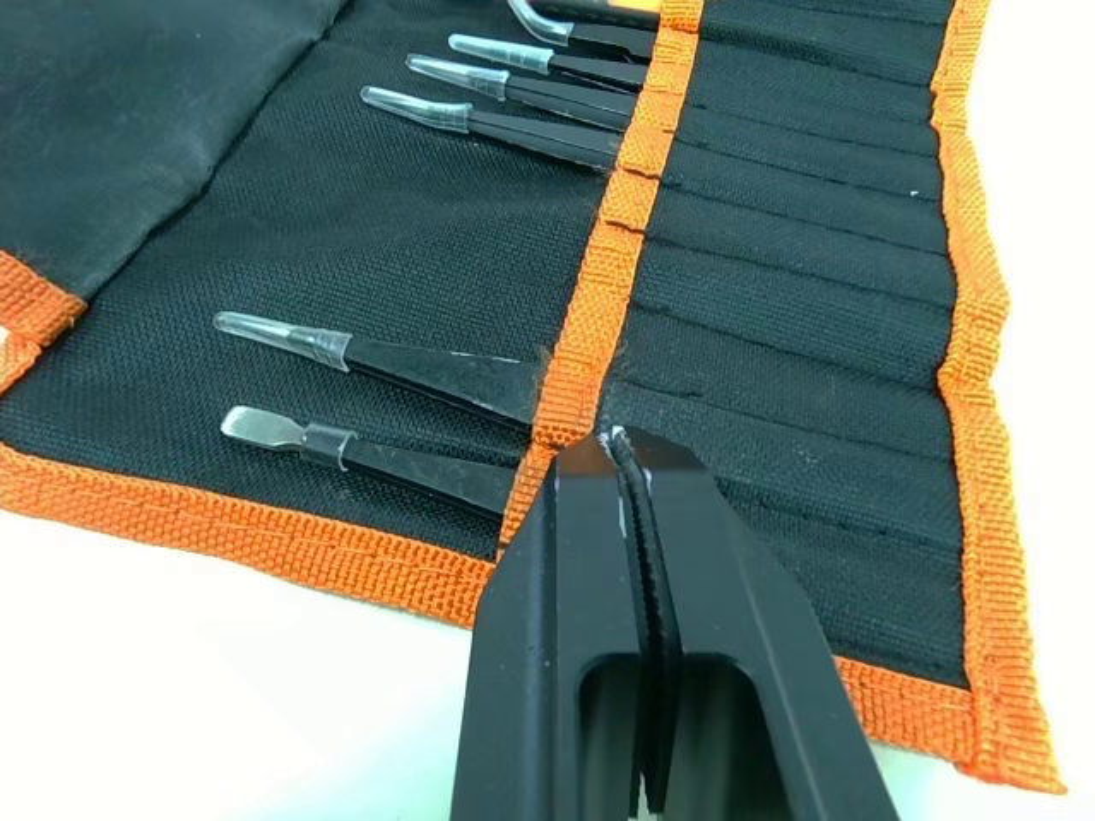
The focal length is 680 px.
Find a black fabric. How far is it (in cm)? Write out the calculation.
Pixel: (789, 329)
Edge pixels: (620, 349), (946, 339)
Size in the image = sqrt((946 - 620)^2 + (349 - 339)^2) = 326 px
True size: about 5.8 cm
Distance from the camera = focal length * true size / size in the image = 680 * 5.8 / 326 = 12.1 cm
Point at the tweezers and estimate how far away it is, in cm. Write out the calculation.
Pixel: (599, 106)
Edge pixels: (407, 58), (631, 114)
Size in the image = sqrt((631 - 407)^2 + (114 - 58)^2) = 231 px
True size: about 5.2 cm
Distance from the camera = focal length * true size / size in the image = 680 * 5.2 / 231 = 15.3 cm
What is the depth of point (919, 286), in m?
0.123
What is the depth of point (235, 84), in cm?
14.0
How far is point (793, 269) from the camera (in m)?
0.124
